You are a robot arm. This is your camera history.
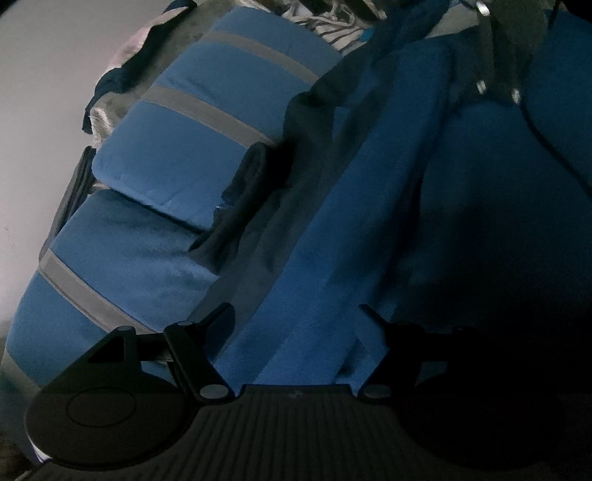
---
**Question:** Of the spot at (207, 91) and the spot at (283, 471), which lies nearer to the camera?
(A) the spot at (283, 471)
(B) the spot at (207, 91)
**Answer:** A

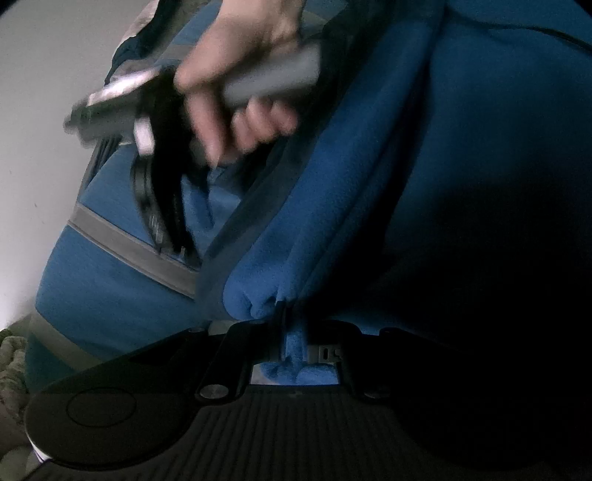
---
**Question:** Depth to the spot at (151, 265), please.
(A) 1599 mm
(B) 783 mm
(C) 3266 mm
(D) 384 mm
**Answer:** D

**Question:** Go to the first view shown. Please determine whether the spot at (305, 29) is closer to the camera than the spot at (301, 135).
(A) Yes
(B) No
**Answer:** B

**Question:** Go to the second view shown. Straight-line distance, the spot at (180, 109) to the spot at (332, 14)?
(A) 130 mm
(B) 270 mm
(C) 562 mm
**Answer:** C

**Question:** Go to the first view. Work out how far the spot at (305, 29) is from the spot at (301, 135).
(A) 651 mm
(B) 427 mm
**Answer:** B

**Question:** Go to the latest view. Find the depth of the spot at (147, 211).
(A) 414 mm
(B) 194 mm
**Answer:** B

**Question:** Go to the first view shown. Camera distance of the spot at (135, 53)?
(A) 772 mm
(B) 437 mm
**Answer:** B

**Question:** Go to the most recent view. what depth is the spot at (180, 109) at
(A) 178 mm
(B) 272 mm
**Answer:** A

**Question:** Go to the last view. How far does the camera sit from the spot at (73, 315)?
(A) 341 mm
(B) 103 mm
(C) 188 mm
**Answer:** A

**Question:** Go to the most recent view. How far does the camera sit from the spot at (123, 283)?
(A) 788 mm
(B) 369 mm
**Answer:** B

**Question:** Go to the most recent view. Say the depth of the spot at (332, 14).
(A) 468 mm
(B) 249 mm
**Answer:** A

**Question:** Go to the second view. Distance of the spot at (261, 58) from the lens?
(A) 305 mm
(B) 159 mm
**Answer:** B

